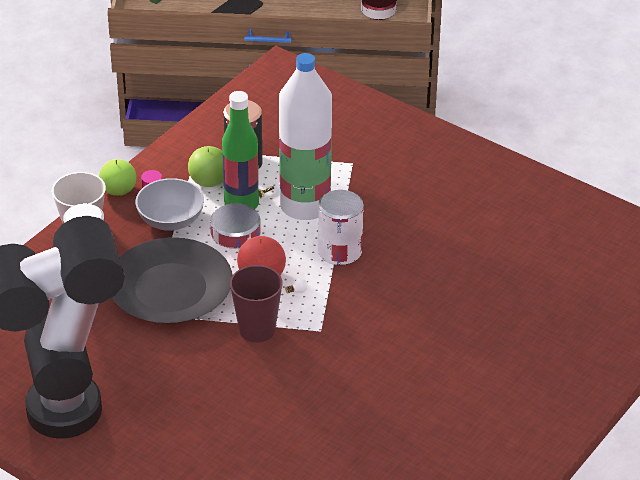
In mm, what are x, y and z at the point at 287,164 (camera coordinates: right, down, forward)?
(-55, -127, 3213)

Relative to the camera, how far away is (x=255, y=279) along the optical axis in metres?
3.055

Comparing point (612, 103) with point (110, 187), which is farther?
point (612, 103)

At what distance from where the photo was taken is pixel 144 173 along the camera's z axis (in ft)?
10.913

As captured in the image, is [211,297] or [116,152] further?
[116,152]

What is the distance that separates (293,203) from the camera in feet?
10.702

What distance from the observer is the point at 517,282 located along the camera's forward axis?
316.9cm

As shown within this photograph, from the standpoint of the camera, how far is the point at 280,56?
11.912 feet

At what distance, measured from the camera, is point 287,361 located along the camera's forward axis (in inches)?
119.27

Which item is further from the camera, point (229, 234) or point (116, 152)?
point (116, 152)

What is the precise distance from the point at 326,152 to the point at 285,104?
0.400ft

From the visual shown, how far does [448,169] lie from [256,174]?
1.180 feet

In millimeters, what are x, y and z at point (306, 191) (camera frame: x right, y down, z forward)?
(-23, -82, 3238)

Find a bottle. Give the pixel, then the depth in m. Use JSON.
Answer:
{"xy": [304, 140], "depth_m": 3.163}

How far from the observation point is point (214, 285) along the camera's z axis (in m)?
3.144

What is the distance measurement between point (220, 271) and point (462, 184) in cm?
48.2

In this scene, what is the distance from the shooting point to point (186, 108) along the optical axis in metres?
4.931

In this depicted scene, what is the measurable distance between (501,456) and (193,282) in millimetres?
611

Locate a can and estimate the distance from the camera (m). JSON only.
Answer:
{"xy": [234, 225], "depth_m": 3.217}
